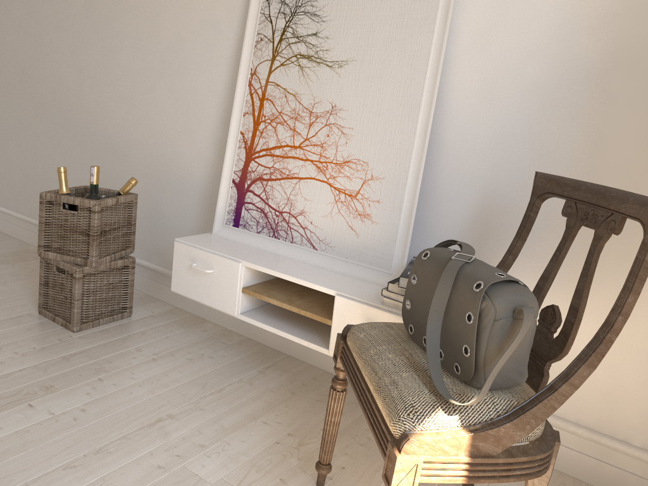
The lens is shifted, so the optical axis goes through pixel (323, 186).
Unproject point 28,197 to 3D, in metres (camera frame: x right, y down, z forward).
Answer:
(-1.78, 0.07, 3.36)

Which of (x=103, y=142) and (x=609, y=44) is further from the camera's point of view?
(x=103, y=142)

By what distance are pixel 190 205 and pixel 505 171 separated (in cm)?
143

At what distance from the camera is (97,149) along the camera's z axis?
2933 millimetres

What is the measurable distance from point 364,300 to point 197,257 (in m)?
0.71

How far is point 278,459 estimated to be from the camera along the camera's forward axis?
1.58m

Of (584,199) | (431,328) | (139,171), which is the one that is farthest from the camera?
(139,171)

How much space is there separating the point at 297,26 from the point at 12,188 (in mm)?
2376

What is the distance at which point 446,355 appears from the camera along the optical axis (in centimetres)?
115

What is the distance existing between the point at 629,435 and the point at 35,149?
3.21 m

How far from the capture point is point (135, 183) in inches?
94.3

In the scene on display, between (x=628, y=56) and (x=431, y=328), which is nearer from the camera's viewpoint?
(x=431, y=328)

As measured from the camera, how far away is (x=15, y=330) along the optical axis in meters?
2.21

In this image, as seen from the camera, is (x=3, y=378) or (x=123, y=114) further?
(x=123, y=114)

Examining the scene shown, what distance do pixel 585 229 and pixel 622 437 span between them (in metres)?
0.59

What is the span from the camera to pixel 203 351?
2.20 metres

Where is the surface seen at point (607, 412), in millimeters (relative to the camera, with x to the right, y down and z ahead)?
(810, 647, 1598)

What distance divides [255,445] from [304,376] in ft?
1.55

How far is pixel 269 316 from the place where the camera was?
1.97m

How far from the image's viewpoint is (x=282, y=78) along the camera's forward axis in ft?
6.89

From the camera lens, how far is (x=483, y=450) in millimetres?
1003

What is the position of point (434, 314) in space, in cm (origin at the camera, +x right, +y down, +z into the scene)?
(23, 26, 114)

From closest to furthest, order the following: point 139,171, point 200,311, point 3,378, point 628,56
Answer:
point 628,56, point 3,378, point 200,311, point 139,171
